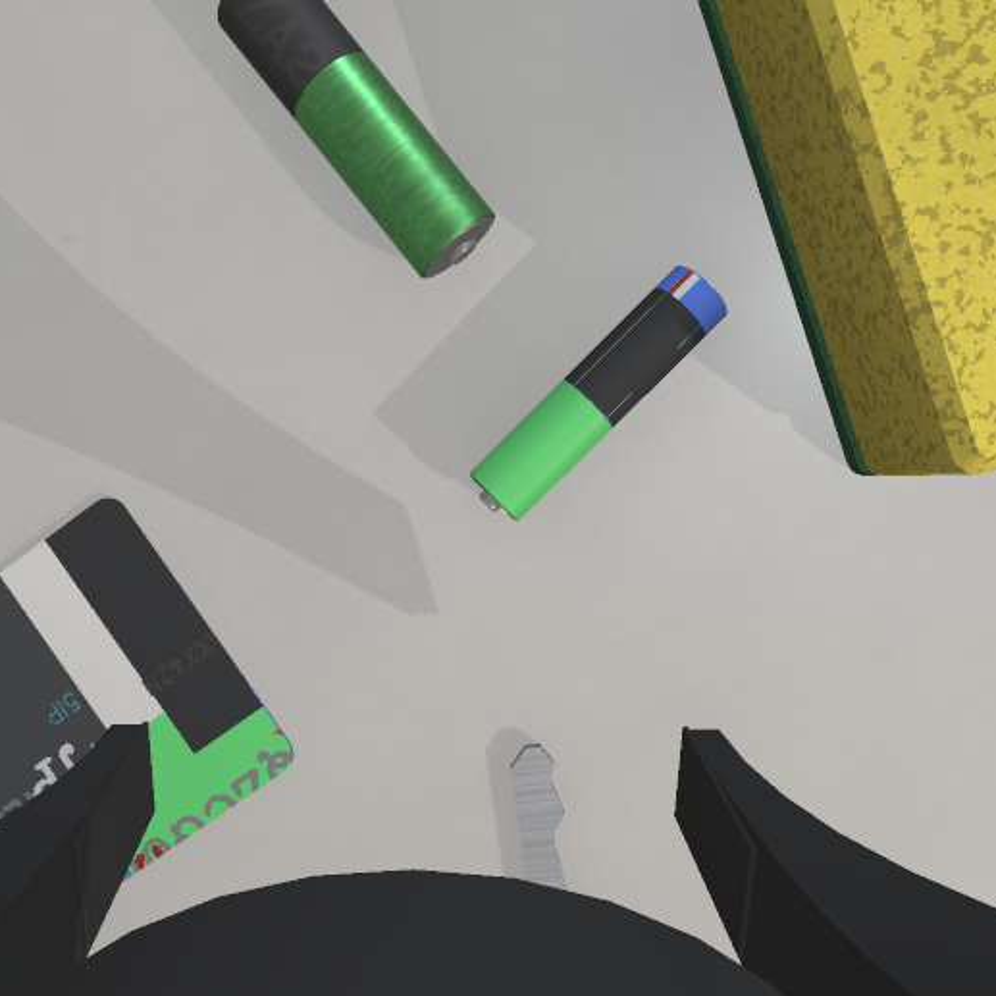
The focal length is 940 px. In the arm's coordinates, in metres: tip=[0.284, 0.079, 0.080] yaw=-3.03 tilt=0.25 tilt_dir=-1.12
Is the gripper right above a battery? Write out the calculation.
Battery: at (600, 392)
Spot straight below the gripper: (428, 720)
Error right in the picture ≈ 0.025 m
Error up in the picture ≈ 0.052 m
Picture right, in the arm's axes = (cos(yaw), sin(yaw)) = (cos(-3.03), sin(-3.03)) = (-0.994, -0.111)
Picture up, in the arm's axes = (-sin(yaw), cos(yaw)) = (0.111, -0.994)
Move = error right · picture right + error up · picture up = 0.025 · (-0.994, -0.111) + 0.052 · (0.111, -0.994) = (-0.019, -0.054) m
New position = tip + move = (0.284, 0.079) + (-0.019, -0.054) = (0.265, 0.025) m
Distance to move = √((-0.019)² + (-0.054)²) = 0.057 m
Lined up (within 0.02 m)? 0.057 ≥ 0.02, so no
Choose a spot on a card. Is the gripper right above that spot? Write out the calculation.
Card: at (18, 715)
Spot straight below the gripper: (428, 720)
Error right in the picture ≈ -0.069 m
Error up in the picture ≈ -0.001 m
Picture right, in the arm's axes = (cos(yaw), sin(yaw)) = (cos(-3.03), sin(-3.03)) = (-0.994, -0.111)
Picture up, in the arm's axes = (-sin(yaw), cos(yaw)) = (0.111, -0.994)
Move = error right · picture right + error up · picture up = -0.069 · (-0.994, -0.111) + (-0.001) · (0.111, -0.994) = (0.068, 0.009) m
New position = tip + move = (0.284, 0.079) + (0.068, 0.009) = (0.352, 0.088) m
Distance to move = √(0.068² + 0.009²) = 0.069 m
Lined up (within 0.02 m)? 0.069 ≥ 0.02, so no
